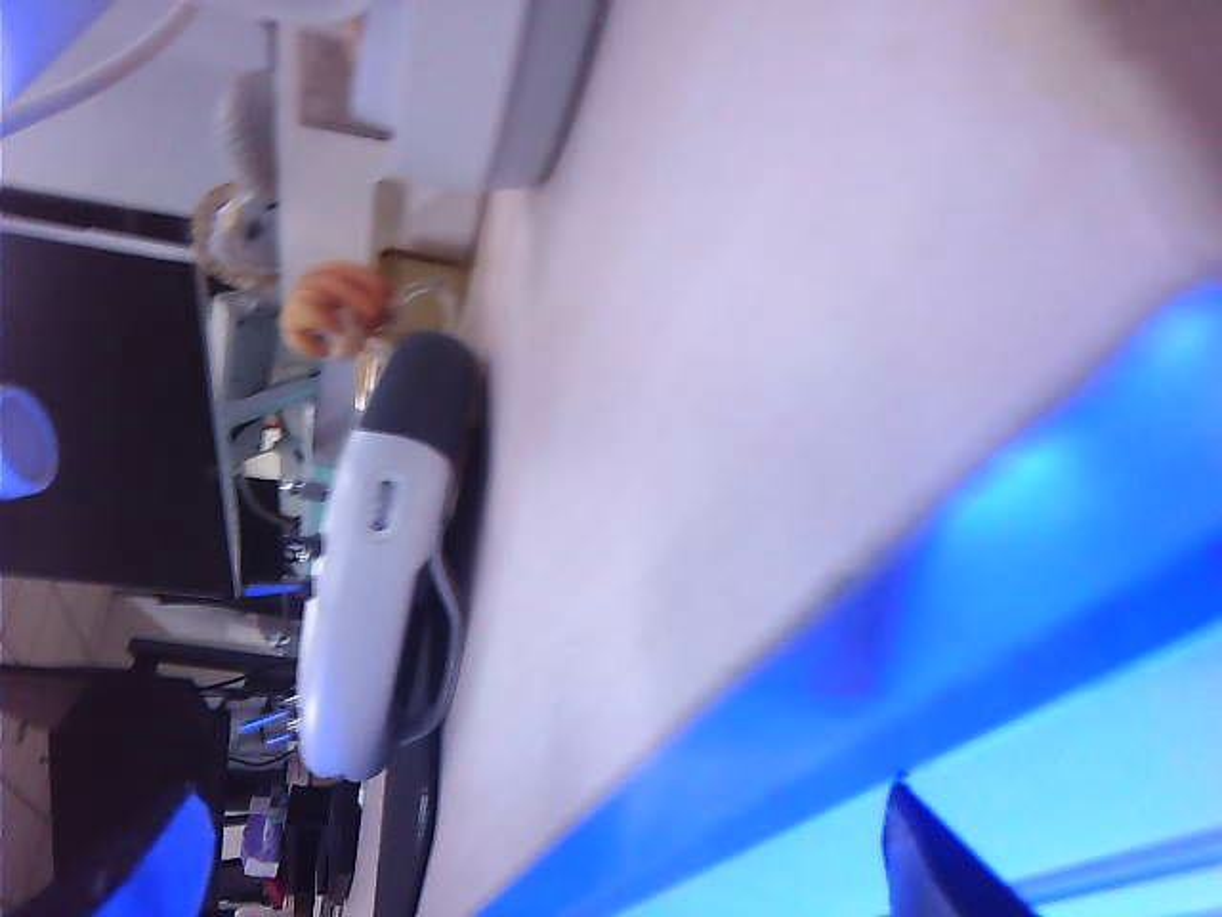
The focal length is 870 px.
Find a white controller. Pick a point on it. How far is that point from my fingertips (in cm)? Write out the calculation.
Where the fingertips would meet: pixel (540, 793), depth ~ 9.6 cm
White controller: pixel (384, 524), depth ~ 31.3 cm
Forward = object depth - fingertip depth = 31.3 - 9.6 = 21.7 cm
Right of the fingertips ~ -7.6 cm
Down from the fingertips ~ -1.2 cm
Straight-line distance = sqrt(forward**2 + right**2 + down**2) = sqrt(21.7**2 + (-7.6)**2 + (-1.2)**2) = 23.0 cm
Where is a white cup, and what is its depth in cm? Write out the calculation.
Location: (27, 430)
Edge pixels: (29, 392), (29, 495)
Span in pixels = 495 - 392 = 103 px
Physical span ~ 6.2 cm
Distance from the camera = focal length * physical span / span in pixels = 870 * 6.2 / 103 = 52.4 cm
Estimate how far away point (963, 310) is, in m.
0.065
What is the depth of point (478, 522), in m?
0.354
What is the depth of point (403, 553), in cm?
31.6
